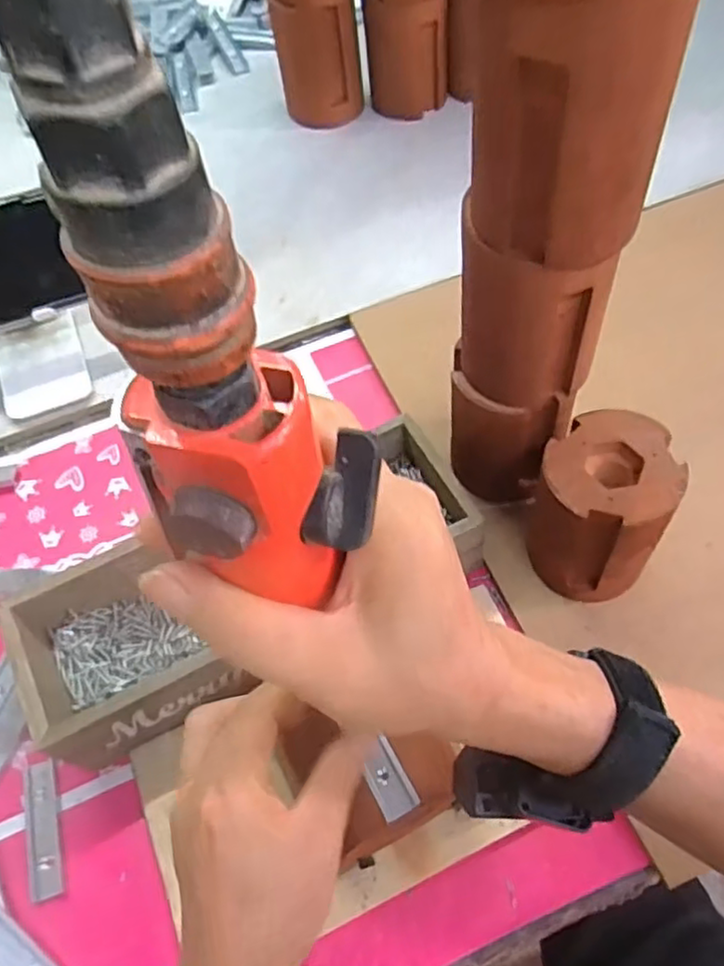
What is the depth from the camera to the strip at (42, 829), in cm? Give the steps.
Edge pixels: (38, 756), (49, 901)
True span across the view ≈ 8.5 cm
Apparent span = √((49 - 38)² + (901 - 756)²) = 145 px
Focal length ≈ 660 px
Distance from the camera = focal length · true span / apparent span = 660 · 8.5 / 145 = 38.7 cm
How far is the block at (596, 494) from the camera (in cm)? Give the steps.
Edge pixels: (606, 409), (606, 601)
True span across the view ≈ 11.8 cm
Apparent span = 601 - 409 = 192 px
Distance from the camera = focal length · true span / apparent span = 660 · 11.8 / 192 = 40.6 cm
